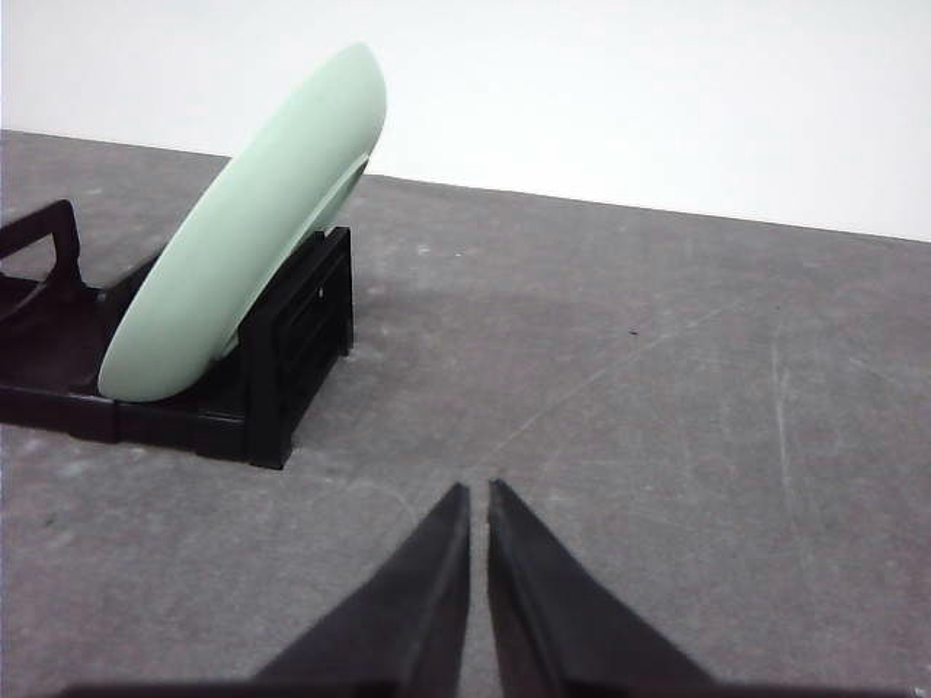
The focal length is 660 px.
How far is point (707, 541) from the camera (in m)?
0.289
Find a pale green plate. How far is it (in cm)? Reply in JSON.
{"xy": [282, 189], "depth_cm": 23.2}
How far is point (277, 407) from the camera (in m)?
0.293
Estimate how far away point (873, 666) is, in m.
0.241
